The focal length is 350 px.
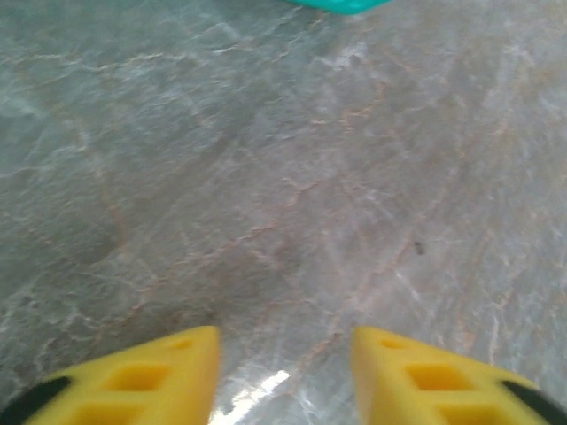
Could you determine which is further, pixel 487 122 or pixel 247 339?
pixel 487 122

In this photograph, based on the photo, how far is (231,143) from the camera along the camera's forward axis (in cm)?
13.0

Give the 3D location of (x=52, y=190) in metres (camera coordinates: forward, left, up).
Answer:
(0.099, 0.065, 0.006)

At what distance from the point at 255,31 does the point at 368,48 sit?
0.07 metres

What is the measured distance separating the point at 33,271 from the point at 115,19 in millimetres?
83

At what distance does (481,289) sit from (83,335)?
0.670ft

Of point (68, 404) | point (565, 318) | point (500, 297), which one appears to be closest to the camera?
point (68, 404)

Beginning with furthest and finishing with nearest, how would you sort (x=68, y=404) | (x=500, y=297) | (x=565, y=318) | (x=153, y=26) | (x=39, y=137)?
(x=565, y=318) > (x=500, y=297) > (x=153, y=26) > (x=39, y=137) > (x=68, y=404)

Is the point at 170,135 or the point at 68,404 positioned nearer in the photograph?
the point at 68,404

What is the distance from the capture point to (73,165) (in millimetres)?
102

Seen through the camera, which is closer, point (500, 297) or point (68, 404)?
point (68, 404)

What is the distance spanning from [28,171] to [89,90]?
30mm

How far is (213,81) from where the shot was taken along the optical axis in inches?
5.09

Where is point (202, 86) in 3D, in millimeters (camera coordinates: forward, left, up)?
(127, 28, 46)

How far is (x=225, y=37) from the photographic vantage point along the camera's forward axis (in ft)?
0.44

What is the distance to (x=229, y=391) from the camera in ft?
0.39

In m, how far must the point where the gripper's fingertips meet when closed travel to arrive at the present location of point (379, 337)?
0.03

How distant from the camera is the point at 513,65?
0.853ft

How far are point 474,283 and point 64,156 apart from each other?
0.690ft

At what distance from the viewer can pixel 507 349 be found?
0.692ft

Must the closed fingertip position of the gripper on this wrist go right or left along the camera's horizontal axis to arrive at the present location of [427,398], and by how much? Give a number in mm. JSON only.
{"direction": "right", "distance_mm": 24}

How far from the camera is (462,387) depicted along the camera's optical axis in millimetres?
65

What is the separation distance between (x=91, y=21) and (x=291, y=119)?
78 millimetres

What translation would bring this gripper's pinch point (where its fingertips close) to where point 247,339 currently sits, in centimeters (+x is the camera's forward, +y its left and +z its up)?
(3.1, 1.2, -1.0)

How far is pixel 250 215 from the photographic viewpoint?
131 mm

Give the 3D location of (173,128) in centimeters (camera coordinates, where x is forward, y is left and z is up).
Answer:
(11.9, 3.6, 2.9)

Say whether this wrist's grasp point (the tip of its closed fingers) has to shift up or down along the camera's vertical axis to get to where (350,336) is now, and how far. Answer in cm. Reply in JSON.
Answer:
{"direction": "down", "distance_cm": 1.8}
